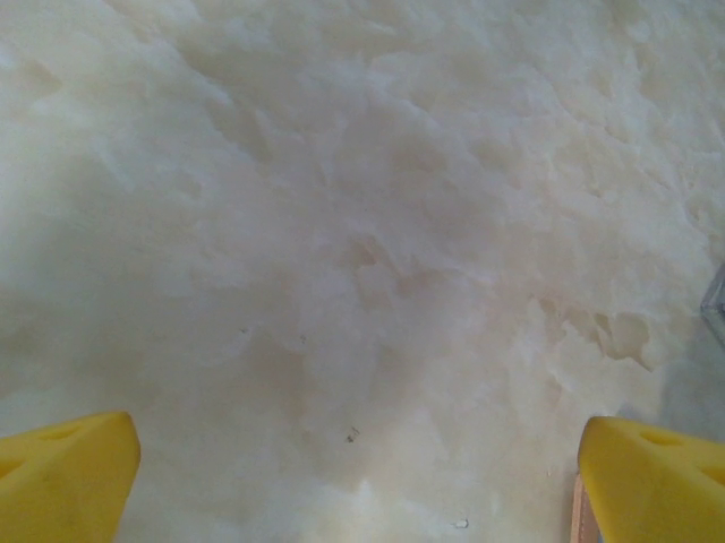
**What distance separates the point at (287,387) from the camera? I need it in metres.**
0.153 metres.

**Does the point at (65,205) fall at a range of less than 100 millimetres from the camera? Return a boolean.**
False

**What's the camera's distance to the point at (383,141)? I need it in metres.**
0.189 metres.

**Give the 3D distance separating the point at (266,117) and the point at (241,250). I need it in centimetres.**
5.4 centimetres.

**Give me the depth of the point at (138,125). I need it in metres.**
0.150 metres.

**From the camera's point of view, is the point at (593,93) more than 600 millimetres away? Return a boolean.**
False

